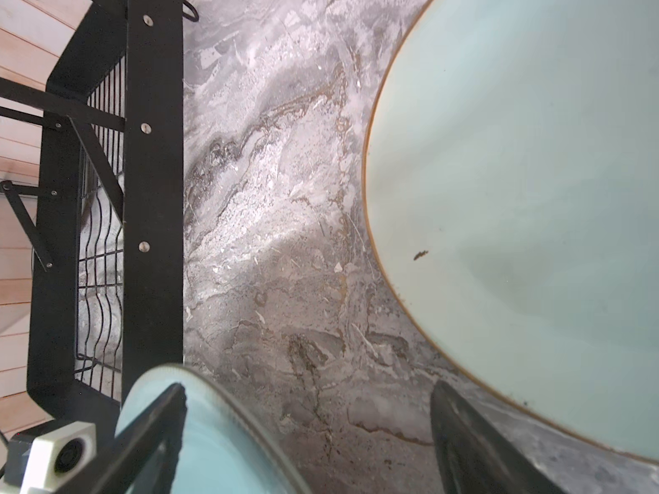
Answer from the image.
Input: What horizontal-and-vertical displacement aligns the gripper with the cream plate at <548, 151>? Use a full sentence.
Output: The horizontal and vertical correction to target the cream plate at <548, 151> is 4.2 inches to the right and 2.5 inches up.
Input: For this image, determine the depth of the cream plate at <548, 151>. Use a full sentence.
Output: The camera is separated from the cream plate at <548, 151> by 4.8 inches.
